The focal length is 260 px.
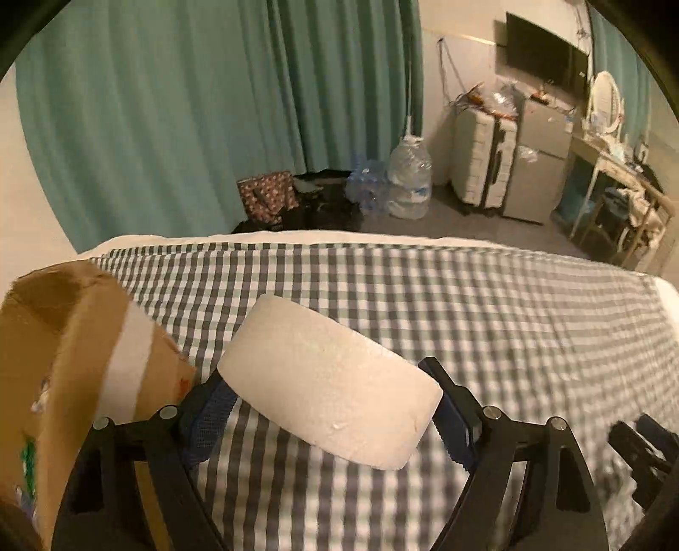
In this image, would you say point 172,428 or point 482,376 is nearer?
point 172,428

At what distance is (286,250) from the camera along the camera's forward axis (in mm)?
280

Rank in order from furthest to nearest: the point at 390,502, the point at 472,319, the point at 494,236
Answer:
the point at 494,236, the point at 472,319, the point at 390,502

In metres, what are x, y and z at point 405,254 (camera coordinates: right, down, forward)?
(0.080, -0.036, 0.263)

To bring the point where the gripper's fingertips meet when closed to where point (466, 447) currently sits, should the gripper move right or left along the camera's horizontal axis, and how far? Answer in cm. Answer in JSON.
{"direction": "right", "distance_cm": 4.2}

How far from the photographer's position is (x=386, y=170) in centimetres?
129.9

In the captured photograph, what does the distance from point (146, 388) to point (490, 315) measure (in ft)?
0.957

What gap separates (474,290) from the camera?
0.236m

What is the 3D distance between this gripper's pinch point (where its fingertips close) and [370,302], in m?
0.123

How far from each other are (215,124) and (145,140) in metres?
0.417

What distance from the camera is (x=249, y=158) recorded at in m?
1.256

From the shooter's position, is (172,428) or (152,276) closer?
(172,428)

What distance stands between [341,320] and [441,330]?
0.092 m

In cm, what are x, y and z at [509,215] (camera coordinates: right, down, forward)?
(113.2, -46.6, 130.2)

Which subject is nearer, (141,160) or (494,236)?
(141,160)

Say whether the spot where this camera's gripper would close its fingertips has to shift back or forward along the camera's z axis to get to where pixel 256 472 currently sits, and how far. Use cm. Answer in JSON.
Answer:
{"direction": "forward", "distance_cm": 2.5}

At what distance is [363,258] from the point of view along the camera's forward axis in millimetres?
265

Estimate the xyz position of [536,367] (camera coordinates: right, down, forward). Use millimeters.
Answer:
(194, 73, 179)

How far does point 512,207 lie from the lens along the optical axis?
1262 mm

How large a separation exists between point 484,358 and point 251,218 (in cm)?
135.1

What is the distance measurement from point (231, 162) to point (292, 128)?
2.239 ft

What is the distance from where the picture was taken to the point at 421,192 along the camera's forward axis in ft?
4.035

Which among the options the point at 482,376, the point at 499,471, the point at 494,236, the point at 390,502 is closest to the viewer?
the point at 499,471

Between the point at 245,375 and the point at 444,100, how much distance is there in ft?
6.014

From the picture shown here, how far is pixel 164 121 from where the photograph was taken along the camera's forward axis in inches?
22.50

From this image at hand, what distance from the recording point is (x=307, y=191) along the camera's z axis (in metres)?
1.505

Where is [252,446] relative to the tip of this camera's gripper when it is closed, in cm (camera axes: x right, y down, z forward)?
(-5.9, 8.7, 4.0)
